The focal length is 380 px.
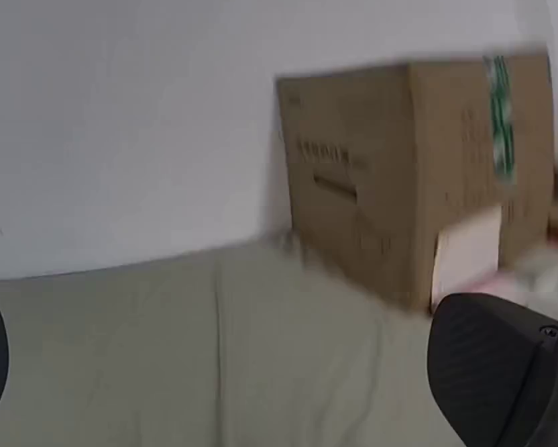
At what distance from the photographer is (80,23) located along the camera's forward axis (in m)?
0.843

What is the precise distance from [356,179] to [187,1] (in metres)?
0.713

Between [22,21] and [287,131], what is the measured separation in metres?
0.836

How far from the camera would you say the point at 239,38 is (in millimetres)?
1058

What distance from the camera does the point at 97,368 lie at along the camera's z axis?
2.044 feet

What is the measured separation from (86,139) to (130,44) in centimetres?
30.2

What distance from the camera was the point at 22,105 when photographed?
841 mm

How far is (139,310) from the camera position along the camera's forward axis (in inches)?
33.37

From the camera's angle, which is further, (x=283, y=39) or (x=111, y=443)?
(x=283, y=39)

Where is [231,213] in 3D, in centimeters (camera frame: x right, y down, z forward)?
(-15.0, -3.2, 122.1)

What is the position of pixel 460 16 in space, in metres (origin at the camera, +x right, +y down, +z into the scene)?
(0.879, -0.876, 1.462)

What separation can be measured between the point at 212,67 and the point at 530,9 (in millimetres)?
1911

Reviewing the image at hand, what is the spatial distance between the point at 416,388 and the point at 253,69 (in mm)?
965

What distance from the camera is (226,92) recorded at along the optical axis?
109.5cm

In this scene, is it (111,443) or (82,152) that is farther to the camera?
(82,152)

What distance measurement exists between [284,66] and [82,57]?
2.076ft

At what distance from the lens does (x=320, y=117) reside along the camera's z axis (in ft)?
3.005

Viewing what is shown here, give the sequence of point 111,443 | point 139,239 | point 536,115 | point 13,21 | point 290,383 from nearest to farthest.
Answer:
point 111,443
point 290,383
point 13,21
point 536,115
point 139,239

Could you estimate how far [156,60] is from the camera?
0.973m

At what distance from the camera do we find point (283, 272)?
113.4cm

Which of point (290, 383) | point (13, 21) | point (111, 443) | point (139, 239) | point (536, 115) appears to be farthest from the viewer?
point (139, 239)

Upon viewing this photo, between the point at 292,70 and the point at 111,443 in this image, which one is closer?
the point at 111,443

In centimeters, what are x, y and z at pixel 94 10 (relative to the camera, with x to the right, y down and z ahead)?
(-50.7, -57.6, 84.8)
